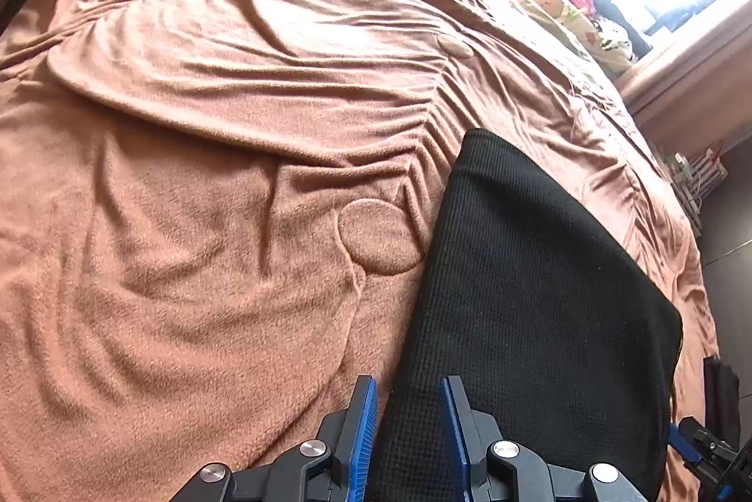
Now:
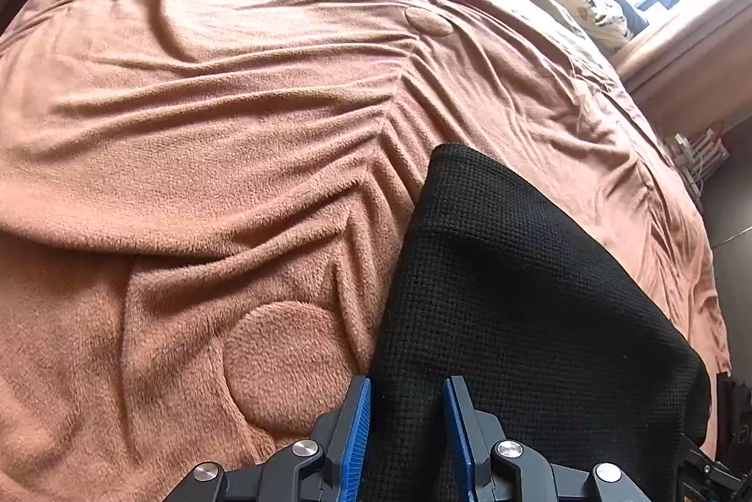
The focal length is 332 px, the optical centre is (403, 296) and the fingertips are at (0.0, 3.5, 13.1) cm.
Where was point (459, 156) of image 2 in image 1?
[485, 136]
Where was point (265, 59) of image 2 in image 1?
[345, 63]
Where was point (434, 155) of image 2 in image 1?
[466, 135]
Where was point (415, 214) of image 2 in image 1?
[453, 168]
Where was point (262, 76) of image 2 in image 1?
[346, 74]
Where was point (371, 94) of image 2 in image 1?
[418, 96]
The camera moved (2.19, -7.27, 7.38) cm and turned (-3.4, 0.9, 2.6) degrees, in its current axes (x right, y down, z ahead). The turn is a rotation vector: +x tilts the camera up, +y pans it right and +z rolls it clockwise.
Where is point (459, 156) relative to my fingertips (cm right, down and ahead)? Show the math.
Match in image 1: (485, 136)
Lens distortion: too large to triangulate
Depth ≈ 15.2 cm
Right of the camera ≈ 2.8 cm
Down from the camera ≈ -7.0 cm
From the fingertips = (right, down, depth) - fingertips = (2.8, -7.0, 15.2) - (0.0, 3.5, 13.1) = (2.8, -10.5, 2.1) cm
Would the fingertips close on that exact spot? no
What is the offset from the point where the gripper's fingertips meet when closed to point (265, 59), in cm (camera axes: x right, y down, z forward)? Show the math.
Match in image 1: (345, 63)
Lens distortion: too large to triangulate
Depth ≈ 15.6 cm
Right of the camera ≈ -8.7 cm
Down from the camera ≈ -14.9 cm
From the fingertips = (right, down, depth) - fingertips = (-8.7, -14.9, 15.6) - (0.0, 3.5, 13.1) = (-8.7, -18.4, 2.5) cm
Would the fingertips close on that exact spot? no
